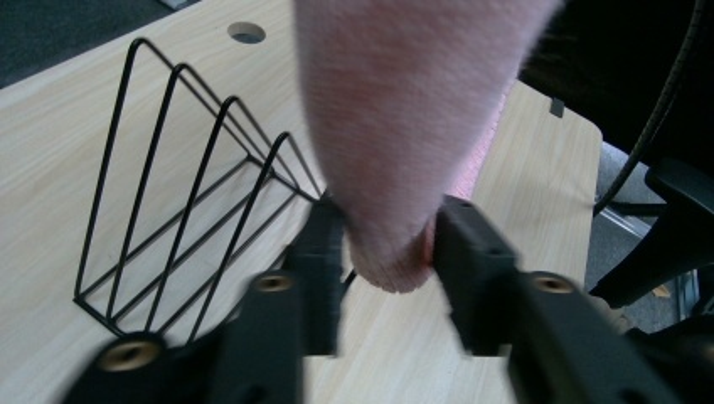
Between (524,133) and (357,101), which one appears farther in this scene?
(524,133)

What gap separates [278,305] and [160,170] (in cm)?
33.7

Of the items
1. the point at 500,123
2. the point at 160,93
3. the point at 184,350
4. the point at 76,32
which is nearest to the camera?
the point at 184,350

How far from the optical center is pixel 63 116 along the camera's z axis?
1.154 feet

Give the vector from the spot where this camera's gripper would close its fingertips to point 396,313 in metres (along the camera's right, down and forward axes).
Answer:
(0.026, 0.093, 0.217)

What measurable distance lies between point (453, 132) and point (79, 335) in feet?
1.002

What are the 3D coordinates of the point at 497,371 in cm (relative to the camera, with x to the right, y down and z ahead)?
(12.6, 15.1, 32.5)

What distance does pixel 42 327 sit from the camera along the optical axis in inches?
10.13

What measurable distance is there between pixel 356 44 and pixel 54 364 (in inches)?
12.07

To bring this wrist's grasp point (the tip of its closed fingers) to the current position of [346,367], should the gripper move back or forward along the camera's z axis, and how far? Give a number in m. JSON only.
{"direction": "forward", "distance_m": 0.181}

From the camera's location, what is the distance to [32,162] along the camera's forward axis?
32.0cm

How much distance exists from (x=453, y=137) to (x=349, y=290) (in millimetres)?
270

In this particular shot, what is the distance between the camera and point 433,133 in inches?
3.06

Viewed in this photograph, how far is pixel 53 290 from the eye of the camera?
27.2 cm

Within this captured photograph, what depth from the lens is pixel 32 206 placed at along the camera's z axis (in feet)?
0.986

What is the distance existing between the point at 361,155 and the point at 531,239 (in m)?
0.396

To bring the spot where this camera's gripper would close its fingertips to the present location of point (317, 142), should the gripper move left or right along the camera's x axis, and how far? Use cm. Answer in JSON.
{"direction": "left", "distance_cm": 1.9}

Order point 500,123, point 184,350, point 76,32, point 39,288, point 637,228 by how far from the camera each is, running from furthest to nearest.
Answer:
point 637,228, point 76,32, point 500,123, point 39,288, point 184,350

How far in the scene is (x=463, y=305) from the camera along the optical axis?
81 mm

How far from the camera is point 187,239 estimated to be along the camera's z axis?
31.8cm

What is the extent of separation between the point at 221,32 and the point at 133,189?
257 mm

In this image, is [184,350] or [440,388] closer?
[184,350]

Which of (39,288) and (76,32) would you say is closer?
(39,288)

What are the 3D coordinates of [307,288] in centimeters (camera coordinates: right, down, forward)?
(-1.0, 1.8, 7.7)

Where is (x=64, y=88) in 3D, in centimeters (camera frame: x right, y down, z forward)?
(-29.8, -11.6, 36.9)

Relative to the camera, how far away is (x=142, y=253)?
30.2cm

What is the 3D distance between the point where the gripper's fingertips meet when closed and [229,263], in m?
0.237
